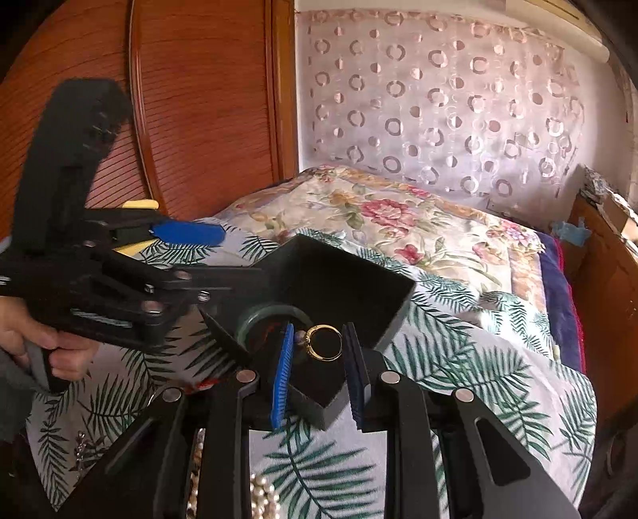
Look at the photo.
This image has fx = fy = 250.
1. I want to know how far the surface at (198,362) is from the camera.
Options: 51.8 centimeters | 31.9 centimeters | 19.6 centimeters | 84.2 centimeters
19.6 centimeters
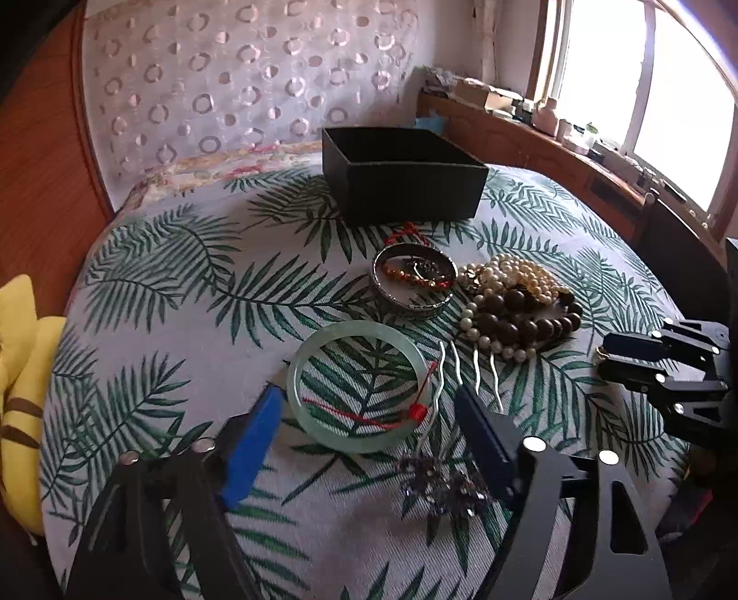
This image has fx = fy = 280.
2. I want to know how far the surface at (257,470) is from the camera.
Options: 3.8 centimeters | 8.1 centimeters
8.1 centimeters
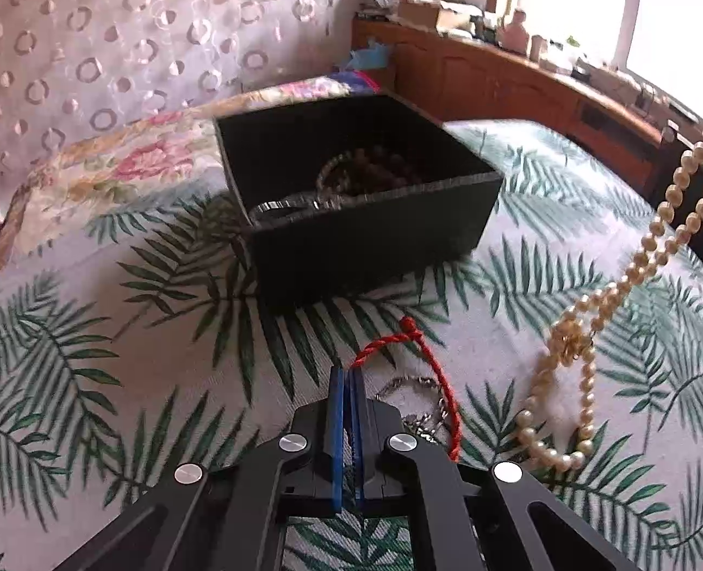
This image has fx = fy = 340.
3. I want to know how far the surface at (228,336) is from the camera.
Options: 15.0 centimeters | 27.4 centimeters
15.0 centimeters
